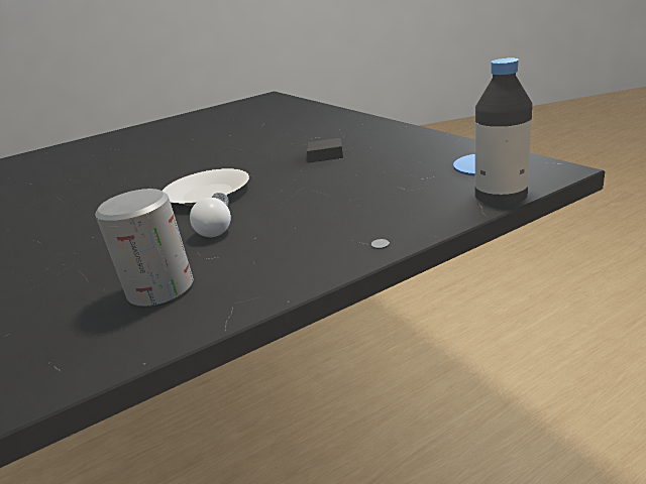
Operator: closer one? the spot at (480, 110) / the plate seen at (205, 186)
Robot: the spot at (480, 110)
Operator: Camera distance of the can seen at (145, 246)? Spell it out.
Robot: five hundred six millimetres
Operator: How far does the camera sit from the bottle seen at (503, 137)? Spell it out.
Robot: six hundred two millimetres
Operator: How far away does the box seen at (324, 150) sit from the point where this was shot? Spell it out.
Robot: eight hundred eighty-seven millimetres
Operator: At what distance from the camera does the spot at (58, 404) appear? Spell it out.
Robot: four hundred twenty-five millimetres
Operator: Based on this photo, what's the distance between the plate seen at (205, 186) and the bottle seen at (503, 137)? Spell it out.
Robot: four hundred eighty-four millimetres
